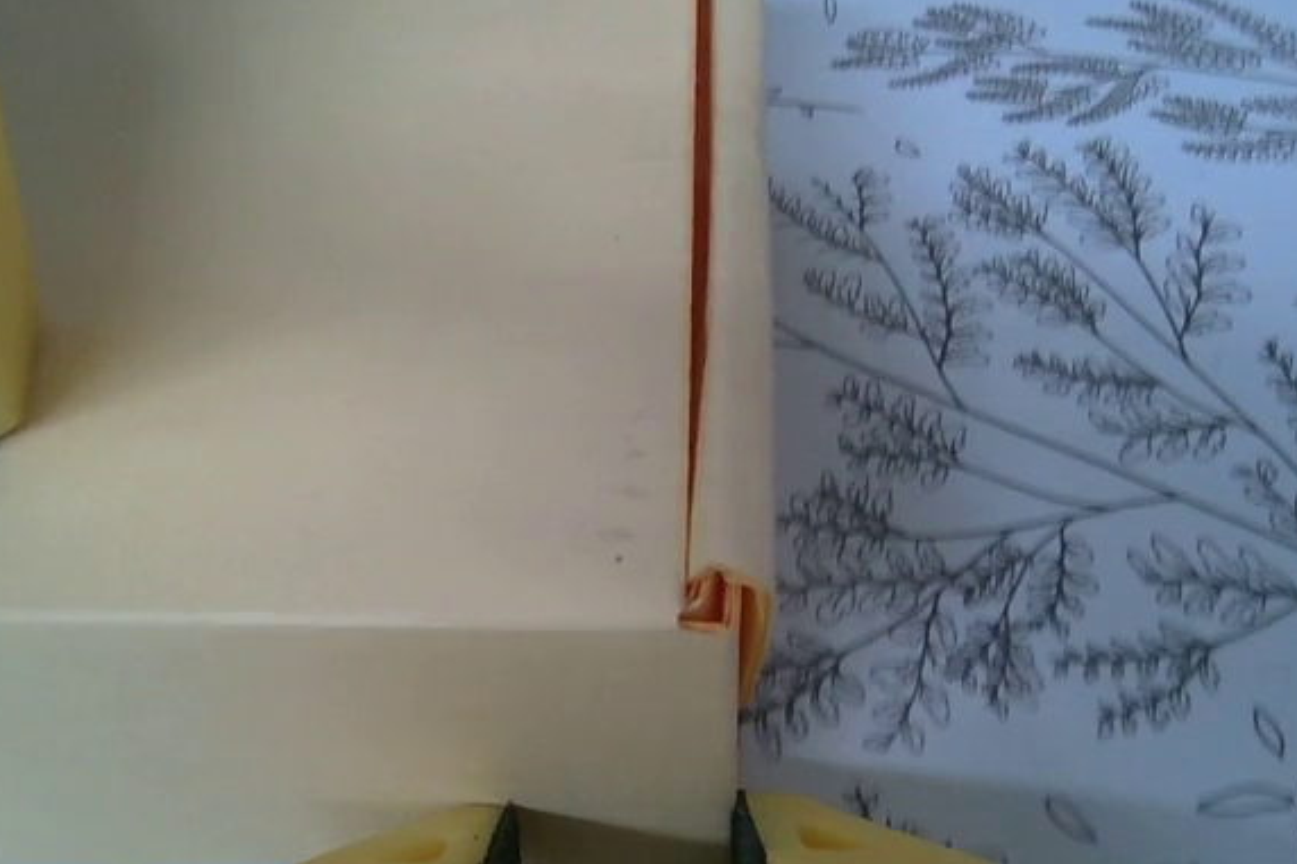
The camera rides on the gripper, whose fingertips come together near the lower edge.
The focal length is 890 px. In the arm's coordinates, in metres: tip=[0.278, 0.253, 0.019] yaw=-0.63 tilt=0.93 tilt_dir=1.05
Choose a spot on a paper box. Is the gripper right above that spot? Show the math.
Paper box: at (370, 524)
Going straight down, the gripper lands at: (618, 840)
Offset right in the picture ~ -0.017 m
Offset up in the picture ~ 0.021 m
Picture right, in the arm's axes = (cos(yaw), sin(yaw)) = (cos(-0.63), sin(-0.63)) = (0.808, -0.589)
Picture up, in the arm's axes = (-sin(yaw), cos(yaw)) = (0.589, 0.808)
Move = offset right * picture right + offset up * picture up = -0.017 * (0.808, -0.589) + 0.021 * (0.589, 0.808) = (-0.001, 0.027) m
Target = tip + move = (0.278, 0.253) + (-0.001, 0.027) = (0.277, 0.280) m
Distance to move = sqrt((-0.001)**2 + 0.027**2) = 0.027 m
Lined up (within 0.02 m)? 0.027 >= 0.02, so no
